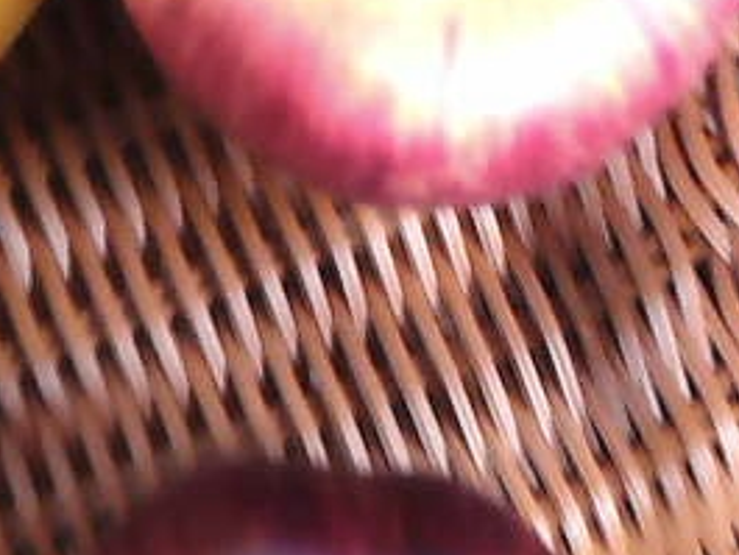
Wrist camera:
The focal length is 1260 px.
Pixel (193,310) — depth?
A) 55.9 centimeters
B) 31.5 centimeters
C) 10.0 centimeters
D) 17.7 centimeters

D

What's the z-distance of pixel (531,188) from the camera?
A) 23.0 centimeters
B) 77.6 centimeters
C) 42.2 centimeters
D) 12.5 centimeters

D

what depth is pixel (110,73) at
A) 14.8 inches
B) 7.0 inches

B

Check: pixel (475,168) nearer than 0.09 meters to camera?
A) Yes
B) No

B

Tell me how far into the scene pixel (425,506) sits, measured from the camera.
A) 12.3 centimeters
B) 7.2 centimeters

A

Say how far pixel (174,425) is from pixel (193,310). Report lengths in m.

0.016 meters.

